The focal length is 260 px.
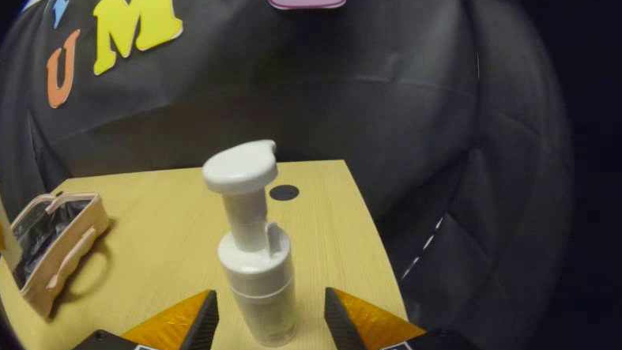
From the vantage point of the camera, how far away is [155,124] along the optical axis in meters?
0.600

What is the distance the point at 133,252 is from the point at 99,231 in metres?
0.113

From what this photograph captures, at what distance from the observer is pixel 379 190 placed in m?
0.737

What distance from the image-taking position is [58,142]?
56.4 cm

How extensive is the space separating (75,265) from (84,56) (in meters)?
0.696

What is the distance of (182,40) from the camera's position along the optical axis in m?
0.498

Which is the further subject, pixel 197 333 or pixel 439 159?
pixel 439 159

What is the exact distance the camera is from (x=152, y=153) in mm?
644

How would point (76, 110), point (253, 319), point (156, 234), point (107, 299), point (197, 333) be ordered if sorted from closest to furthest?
1. point (197, 333)
2. point (253, 319)
3. point (107, 299)
4. point (156, 234)
5. point (76, 110)

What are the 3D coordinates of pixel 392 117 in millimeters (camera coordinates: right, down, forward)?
(209, -168, 625)

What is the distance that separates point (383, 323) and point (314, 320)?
0.186 metres

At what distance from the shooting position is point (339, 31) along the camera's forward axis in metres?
0.514

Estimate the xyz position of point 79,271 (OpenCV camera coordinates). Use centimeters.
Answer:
(-39.1, 17.9, 28.0)

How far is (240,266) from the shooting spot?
13.7cm

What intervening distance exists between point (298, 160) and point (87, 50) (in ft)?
2.499

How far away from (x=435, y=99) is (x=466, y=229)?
0.435 m

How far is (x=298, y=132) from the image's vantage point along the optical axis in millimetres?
640

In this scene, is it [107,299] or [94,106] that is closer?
[107,299]

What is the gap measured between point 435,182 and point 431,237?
257mm

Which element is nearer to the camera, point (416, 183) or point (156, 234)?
point (156, 234)

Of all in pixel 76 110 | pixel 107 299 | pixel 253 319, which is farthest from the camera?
pixel 76 110

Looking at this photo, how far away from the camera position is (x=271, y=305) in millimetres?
159

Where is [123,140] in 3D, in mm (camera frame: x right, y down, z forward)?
(-539, -136, 615)
